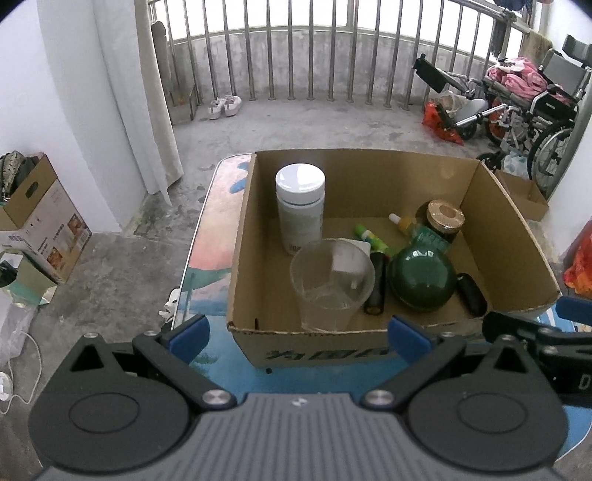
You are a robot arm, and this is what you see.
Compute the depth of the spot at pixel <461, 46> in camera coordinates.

133.3 cm

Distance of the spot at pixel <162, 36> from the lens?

99.4 cm

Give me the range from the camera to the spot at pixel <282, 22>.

142.5 cm

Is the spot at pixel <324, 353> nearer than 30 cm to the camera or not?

Yes

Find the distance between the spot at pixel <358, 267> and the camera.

27.6 cm

